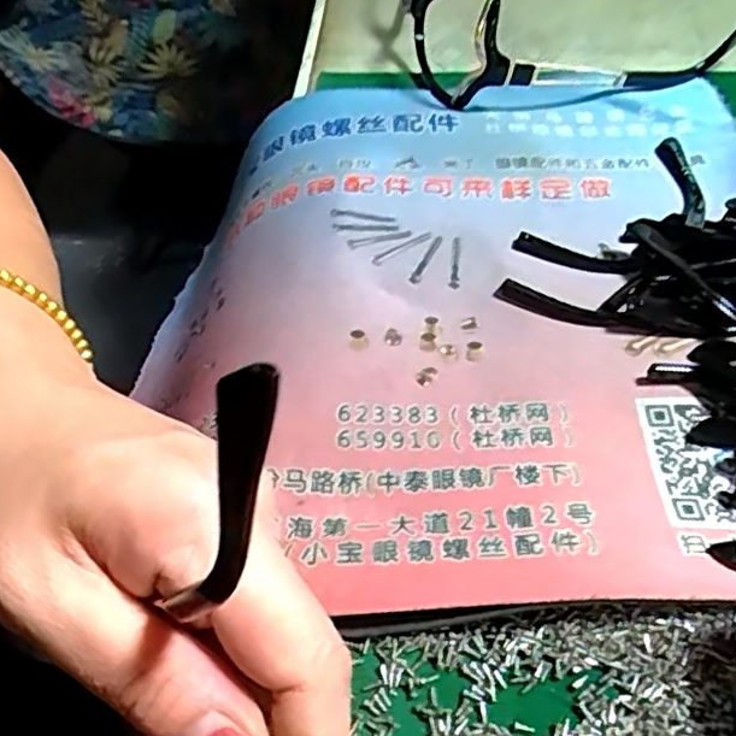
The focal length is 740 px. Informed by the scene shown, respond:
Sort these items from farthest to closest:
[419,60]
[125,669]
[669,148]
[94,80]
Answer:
[94,80] → [419,60] → [669,148] → [125,669]

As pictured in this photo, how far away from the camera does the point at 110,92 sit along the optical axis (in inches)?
42.55

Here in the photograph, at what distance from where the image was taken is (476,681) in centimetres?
19.9

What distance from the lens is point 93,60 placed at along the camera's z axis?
3.625ft

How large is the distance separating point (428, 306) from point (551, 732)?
0.147 m

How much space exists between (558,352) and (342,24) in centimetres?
22.9

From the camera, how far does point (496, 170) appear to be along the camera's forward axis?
1.018ft

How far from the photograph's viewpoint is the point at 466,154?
31.6cm

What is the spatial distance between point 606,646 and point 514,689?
2.8cm

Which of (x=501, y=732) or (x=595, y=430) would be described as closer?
(x=501, y=732)

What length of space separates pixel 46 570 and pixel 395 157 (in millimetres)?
226

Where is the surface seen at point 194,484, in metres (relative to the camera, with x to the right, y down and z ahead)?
(-0.036, 0.025, 0.153)

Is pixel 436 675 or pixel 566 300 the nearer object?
pixel 436 675

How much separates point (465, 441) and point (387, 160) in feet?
0.445

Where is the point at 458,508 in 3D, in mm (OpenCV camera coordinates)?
(28, 44, 225)

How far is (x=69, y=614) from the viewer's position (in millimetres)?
149

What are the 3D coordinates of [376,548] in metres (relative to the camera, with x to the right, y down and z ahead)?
(0.003, 0.054, 0.219)

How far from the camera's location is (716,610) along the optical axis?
0.195 meters

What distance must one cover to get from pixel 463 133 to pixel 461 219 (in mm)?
53

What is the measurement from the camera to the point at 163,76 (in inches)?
44.29

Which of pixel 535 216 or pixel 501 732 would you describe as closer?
pixel 501 732

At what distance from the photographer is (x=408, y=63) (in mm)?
365

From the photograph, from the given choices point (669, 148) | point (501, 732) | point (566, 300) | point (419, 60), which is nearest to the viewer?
point (501, 732)
